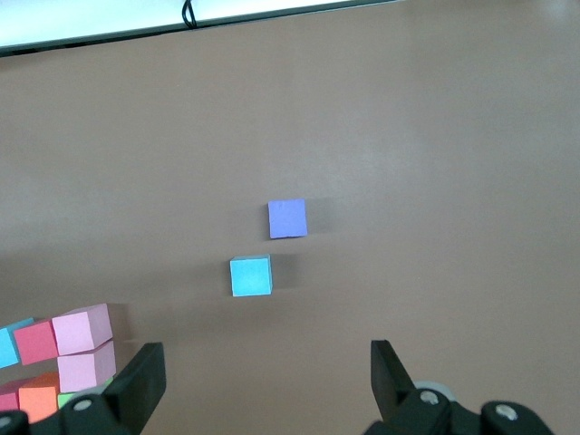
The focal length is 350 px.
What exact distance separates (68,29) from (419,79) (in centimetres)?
62.5

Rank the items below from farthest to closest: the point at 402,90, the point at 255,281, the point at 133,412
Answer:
the point at 402,90
the point at 255,281
the point at 133,412

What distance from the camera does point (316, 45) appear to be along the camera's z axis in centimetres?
61.4

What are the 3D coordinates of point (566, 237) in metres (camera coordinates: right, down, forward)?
(0.487, 0.033, 0.614)

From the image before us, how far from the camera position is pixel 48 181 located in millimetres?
621

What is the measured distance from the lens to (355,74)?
2.014 ft

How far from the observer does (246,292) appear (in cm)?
56.3

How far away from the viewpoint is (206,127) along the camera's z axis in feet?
2.025

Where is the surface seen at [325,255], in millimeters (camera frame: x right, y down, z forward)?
(60, 63, 619)

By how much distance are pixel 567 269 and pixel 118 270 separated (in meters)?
0.799

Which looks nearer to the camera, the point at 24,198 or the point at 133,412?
the point at 133,412

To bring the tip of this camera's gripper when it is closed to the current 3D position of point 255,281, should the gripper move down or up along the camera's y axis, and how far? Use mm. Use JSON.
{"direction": "down", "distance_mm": 40}

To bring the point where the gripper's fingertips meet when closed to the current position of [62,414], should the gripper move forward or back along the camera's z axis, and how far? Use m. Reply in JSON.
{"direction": "back", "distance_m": 0.065}

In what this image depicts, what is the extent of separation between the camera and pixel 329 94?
2.017 ft

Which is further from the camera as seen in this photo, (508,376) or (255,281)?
(508,376)

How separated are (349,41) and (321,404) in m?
0.647

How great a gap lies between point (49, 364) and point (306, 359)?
46.4 cm

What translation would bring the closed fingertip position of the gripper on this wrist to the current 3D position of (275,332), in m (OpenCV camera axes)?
(-0.017, 0.141, 0.458)

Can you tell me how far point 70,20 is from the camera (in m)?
0.613

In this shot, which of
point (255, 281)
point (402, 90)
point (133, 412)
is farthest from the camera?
point (402, 90)

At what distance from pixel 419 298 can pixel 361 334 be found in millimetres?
121

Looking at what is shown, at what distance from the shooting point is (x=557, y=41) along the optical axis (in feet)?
1.996

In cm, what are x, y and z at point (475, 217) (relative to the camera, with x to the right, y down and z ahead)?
(32.4, -0.4, 61.5)

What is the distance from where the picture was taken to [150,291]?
0.623 m

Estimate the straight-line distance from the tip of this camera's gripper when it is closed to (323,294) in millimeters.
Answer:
467

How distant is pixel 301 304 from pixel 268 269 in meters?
0.105

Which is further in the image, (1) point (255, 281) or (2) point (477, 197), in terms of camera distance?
(2) point (477, 197)
